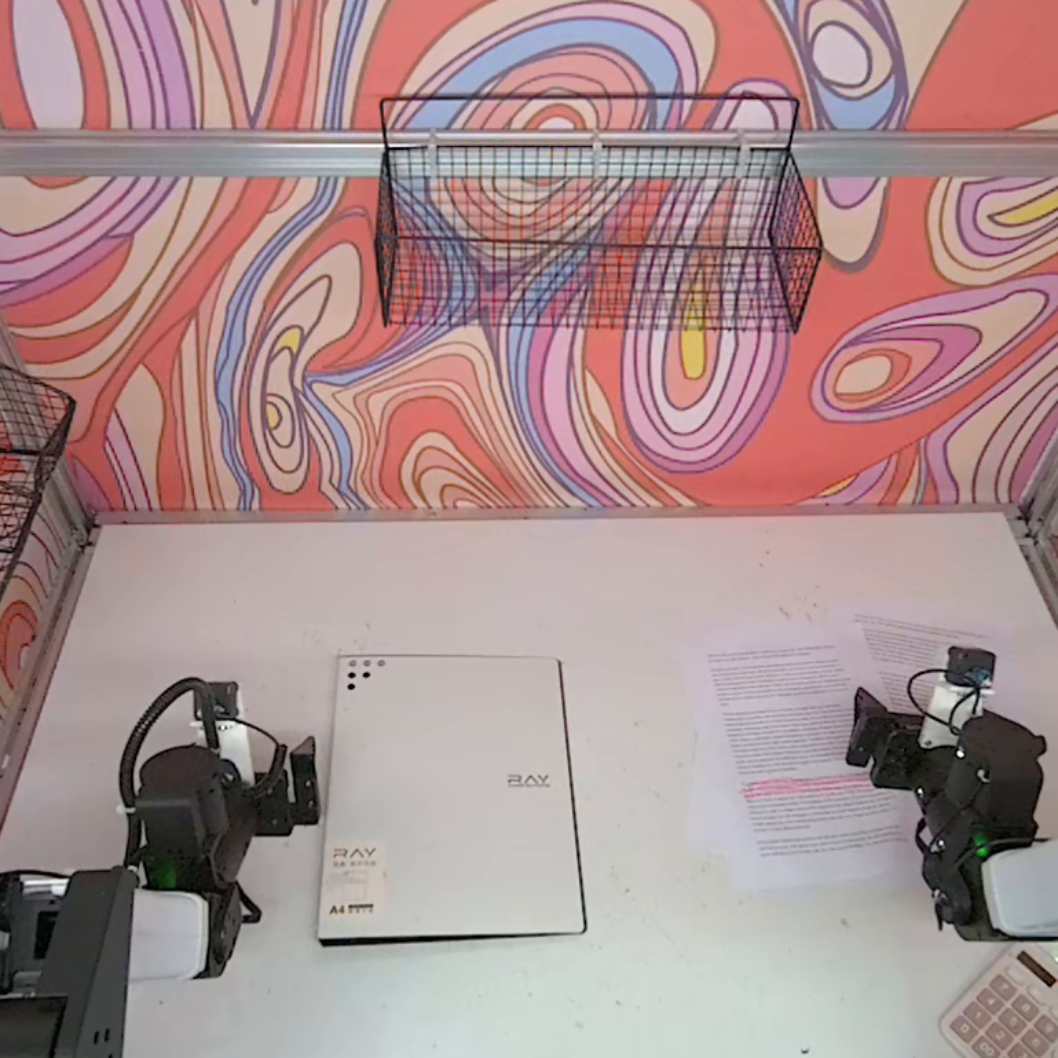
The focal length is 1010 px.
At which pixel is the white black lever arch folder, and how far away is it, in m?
(449, 794), 0.996 m
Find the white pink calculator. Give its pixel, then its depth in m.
(1039, 1002), 0.839 m
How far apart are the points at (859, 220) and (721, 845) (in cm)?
63.4
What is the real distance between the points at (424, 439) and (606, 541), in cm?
26.3
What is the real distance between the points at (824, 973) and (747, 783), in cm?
19.4
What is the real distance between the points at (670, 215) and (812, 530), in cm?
45.0
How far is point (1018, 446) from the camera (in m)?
1.228
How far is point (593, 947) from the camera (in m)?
0.895
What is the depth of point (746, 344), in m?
1.121
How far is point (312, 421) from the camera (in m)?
1.180
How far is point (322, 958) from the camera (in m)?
0.886
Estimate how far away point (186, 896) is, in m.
0.677
